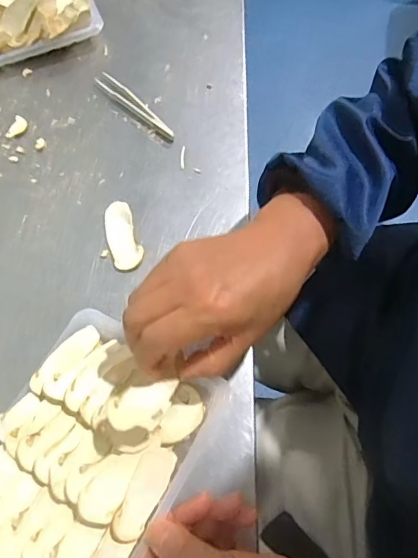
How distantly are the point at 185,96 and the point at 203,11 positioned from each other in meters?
0.130

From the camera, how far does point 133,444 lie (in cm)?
34.9

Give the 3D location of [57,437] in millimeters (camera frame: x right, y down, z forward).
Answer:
(-105, 111, 360)

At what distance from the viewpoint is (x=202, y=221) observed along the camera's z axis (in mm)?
456

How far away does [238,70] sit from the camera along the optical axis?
51.4cm

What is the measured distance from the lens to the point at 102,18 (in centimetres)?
52.4

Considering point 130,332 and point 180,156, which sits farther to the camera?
point 180,156

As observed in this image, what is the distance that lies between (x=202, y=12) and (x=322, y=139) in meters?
0.285

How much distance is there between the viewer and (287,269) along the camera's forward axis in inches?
12.75

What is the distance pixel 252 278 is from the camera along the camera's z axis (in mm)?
310

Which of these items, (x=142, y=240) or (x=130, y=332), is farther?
(x=142, y=240)

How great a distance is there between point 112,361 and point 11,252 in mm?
153

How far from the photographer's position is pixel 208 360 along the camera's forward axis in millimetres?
328

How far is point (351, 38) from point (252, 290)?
5.063ft

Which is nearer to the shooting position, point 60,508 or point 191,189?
point 60,508

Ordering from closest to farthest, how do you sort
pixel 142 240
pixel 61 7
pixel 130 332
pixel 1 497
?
pixel 130 332
pixel 1 497
pixel 142 240
pixel 61 7

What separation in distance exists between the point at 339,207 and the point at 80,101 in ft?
1.034

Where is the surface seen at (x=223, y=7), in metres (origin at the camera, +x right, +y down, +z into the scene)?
(0.019, -0.319, 0.551)

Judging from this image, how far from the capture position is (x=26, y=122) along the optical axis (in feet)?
1.628

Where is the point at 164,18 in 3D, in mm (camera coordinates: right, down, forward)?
(-49, -301, 547)

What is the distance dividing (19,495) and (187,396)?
127 mm

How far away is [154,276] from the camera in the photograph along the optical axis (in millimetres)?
326

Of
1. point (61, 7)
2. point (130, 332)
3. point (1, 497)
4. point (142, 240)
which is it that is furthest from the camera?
point (61, 7)
